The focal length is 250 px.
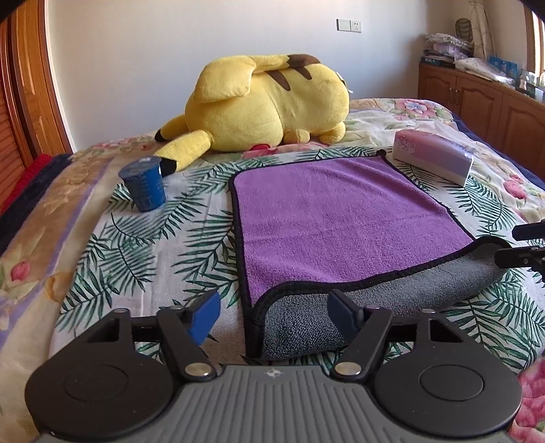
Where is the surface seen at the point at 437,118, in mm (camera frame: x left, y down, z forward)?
(-603, -438, 722)

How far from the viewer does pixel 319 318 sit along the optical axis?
0.555 feet

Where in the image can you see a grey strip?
[374,300]

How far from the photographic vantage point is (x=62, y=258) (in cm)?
28.3

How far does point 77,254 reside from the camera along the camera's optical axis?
0.291 metres

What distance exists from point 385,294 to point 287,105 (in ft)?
1.502

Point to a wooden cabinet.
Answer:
(483, 98)

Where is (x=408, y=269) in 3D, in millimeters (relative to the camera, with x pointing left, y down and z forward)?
(-128, 32, 219)

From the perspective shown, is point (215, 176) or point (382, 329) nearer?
point (382, 329)

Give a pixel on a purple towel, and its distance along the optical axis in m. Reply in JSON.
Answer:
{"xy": [340, 218], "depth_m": 0.291}

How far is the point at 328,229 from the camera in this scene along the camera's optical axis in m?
0.277

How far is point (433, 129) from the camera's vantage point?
1.247ft

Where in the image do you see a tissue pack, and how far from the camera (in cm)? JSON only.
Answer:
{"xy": [432, 156], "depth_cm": 36.8}

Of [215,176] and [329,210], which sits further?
[215,176]

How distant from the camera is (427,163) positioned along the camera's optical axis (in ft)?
1.257

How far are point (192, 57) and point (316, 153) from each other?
4.091 ft

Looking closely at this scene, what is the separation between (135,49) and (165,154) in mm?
1265

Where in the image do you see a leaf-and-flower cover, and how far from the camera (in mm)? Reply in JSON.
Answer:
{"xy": [153, 245], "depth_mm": 279}

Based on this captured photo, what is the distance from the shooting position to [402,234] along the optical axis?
0.263 meters

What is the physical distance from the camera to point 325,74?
1.595 ft

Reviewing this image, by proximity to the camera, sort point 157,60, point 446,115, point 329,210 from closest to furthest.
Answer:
point 329,210, point 446,115, point 157,60

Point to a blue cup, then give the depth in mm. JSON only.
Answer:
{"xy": [144, 185], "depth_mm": 312}

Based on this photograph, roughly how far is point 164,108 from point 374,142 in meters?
1.313
